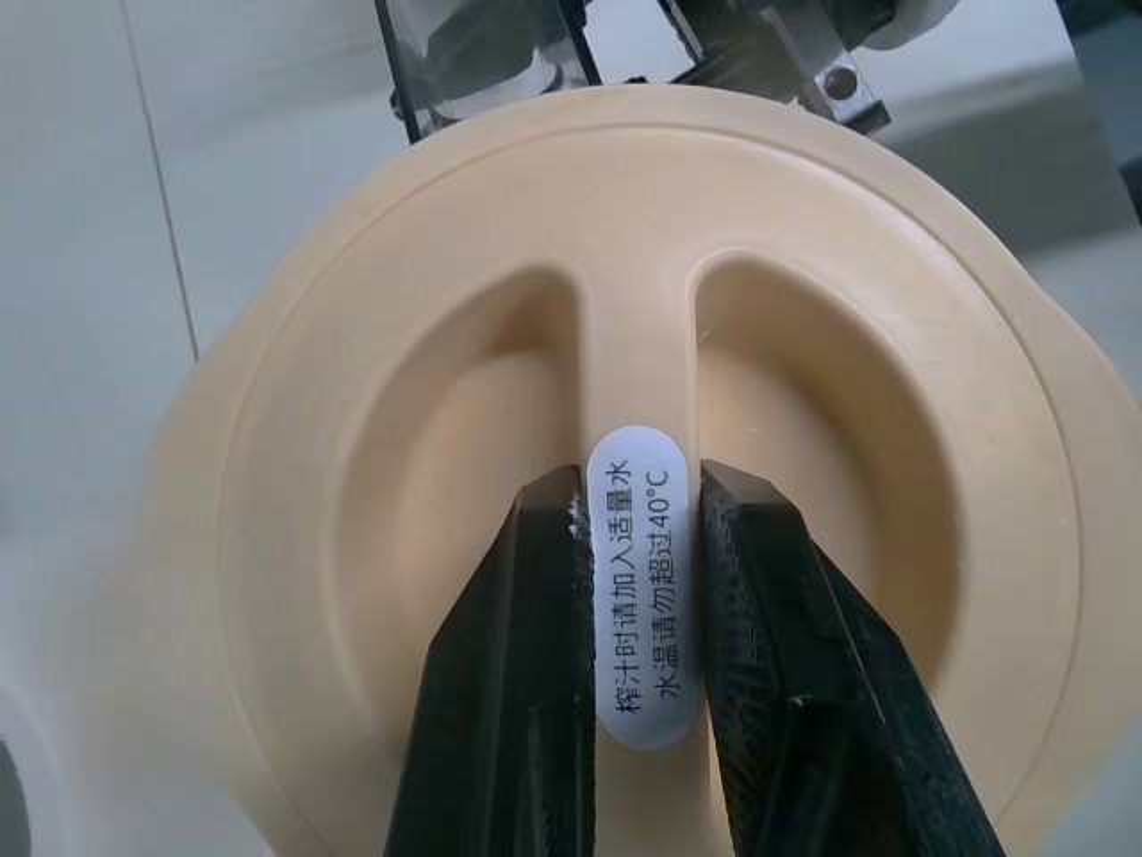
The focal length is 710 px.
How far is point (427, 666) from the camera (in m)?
0.065
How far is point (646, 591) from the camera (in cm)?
8.9
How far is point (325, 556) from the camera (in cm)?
9.9
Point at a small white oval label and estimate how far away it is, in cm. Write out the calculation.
Position in the image: (636, 468)
Opposite edges: (635, 427), (649, 748)
Apparent size = sqrt((649 - 635)**2 + (748 - 427)**2) = 321 px
Real size ~ 4.1 cm
Distance = focal length * real size / apparent size = 710 * 4.1 / 321 = 9.1 cm
